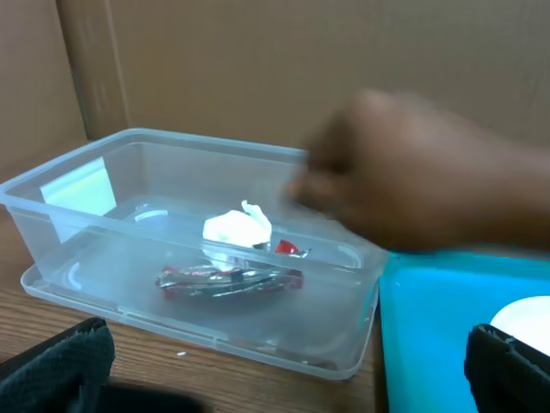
Between point <246, 218> and point <39, 212>, what's the distance? [mm] Format: JSON Answer: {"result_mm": 183}
Between point <100, 77> and point <155, 239>, what's the distance? [mm] Format: JSON Answer: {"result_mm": 519}
Between point <79, 20> and point <456, 194>, what's the distance? [mm] Format: JSON Answer: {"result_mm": 705}
For point <100, 77> and point <39, 212>, whose distance to the camera is larger? Format: JSON Answer: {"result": "point <100, 77>"}
Let me know the depth of point <85, 361>. [mm] Format: JSON Answer: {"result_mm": 85}
Need depth of point <79, 20> from the camera. [mm] Format: JSON Answer: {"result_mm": 636}
